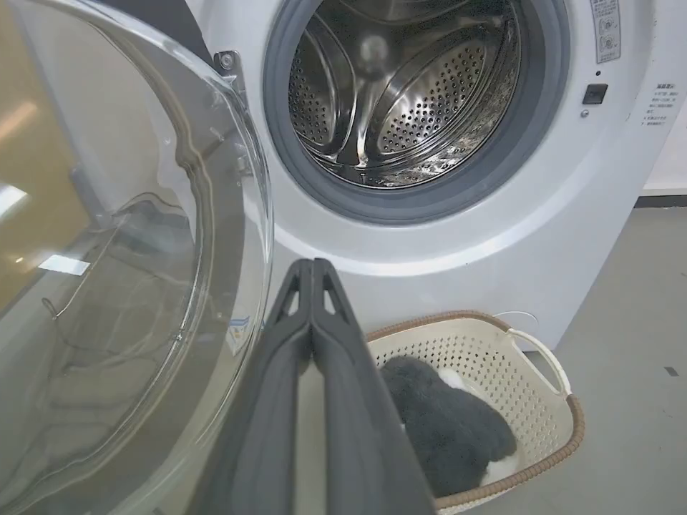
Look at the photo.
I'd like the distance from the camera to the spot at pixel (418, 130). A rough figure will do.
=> 0.78m
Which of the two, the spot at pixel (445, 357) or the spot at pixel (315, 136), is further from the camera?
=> The spot at pixel (315, 136)
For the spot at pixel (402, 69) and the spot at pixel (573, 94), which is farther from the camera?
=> The spot at pixel (402, 69)
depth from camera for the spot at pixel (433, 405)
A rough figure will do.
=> 0.50m
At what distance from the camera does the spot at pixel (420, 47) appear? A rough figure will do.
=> 0.69m
